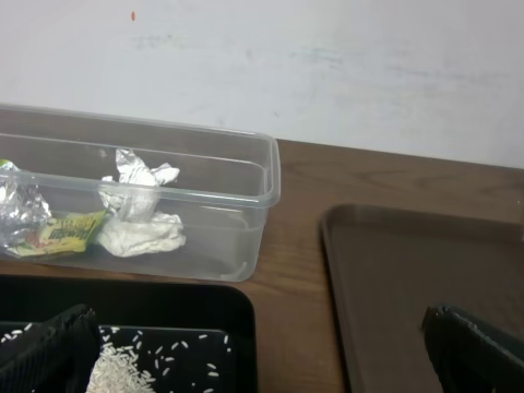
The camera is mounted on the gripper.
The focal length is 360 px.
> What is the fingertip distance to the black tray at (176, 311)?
19.3 centimetres
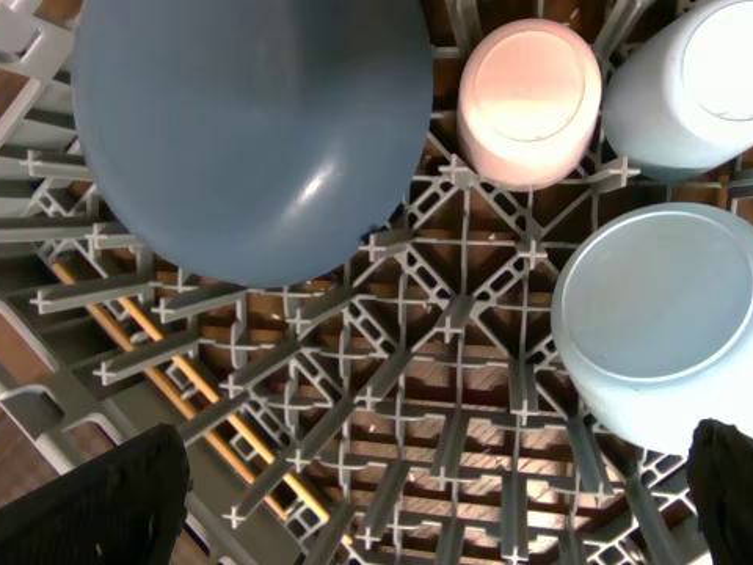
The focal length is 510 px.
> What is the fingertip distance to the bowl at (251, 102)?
18.4 centimetres
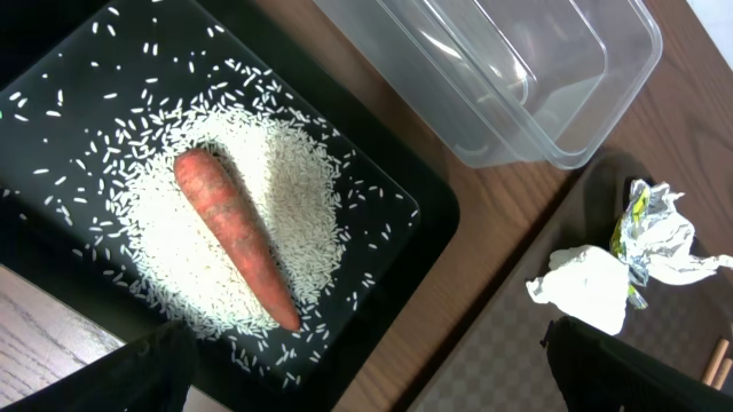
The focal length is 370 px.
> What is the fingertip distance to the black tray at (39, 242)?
21.8 centimetres
